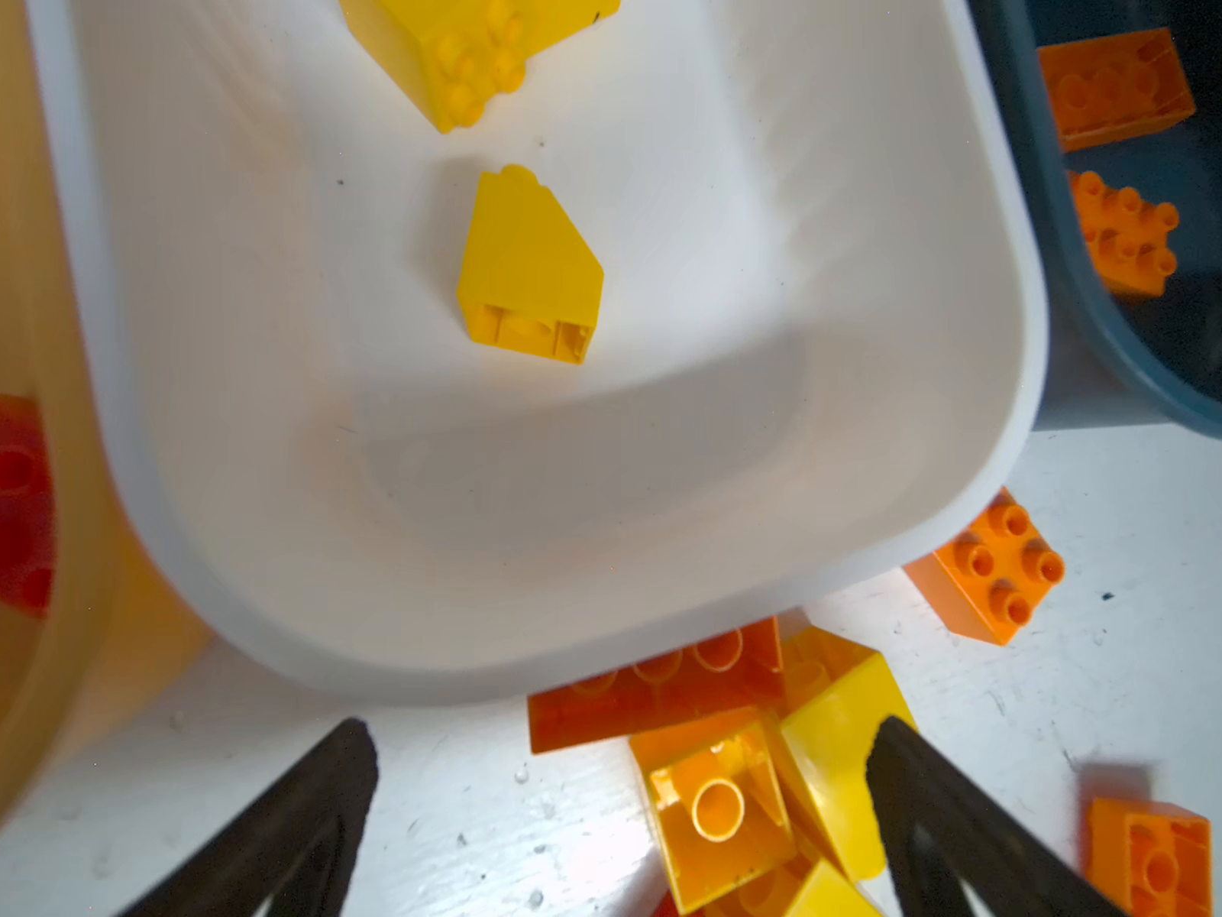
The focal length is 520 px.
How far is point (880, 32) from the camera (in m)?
0.121
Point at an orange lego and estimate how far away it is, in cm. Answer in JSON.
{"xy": [984, 581], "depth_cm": 14.4}
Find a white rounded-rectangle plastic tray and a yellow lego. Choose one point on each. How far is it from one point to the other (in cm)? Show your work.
White rounded-rectangle plastic tray: pixel (445, 520), depth ≈ 13.7 cm
Yellow lego: pixel (531, 278), depth ≈ 11.7 cm
Offset across the image ≈ 6.0 cm
Depth offset = 13.7 − 11.7 = 2.0 cm
Straight-line distance = √(offset across the image² + depth offset²) = √(6.0² + 2.0²) = 6.3 cm
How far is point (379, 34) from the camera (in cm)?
13.3
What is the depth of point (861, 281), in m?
0.141
